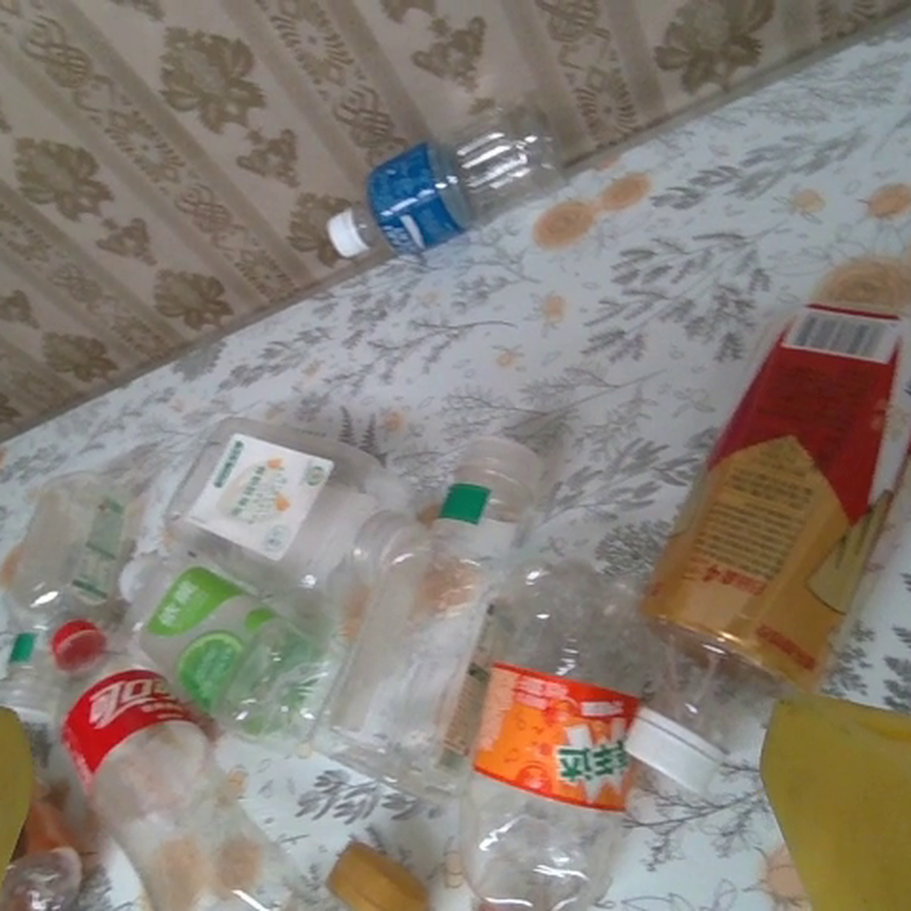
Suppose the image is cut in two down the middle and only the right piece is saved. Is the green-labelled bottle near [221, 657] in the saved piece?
no
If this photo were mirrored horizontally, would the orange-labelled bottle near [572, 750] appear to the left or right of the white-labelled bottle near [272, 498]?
left
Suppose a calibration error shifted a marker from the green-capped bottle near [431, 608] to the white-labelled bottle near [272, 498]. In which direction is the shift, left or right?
left
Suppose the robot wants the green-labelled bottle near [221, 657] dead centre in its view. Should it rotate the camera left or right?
left
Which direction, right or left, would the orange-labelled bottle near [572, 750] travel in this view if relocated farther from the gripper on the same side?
right
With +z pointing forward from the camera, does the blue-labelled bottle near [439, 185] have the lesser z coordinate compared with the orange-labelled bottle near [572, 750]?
no
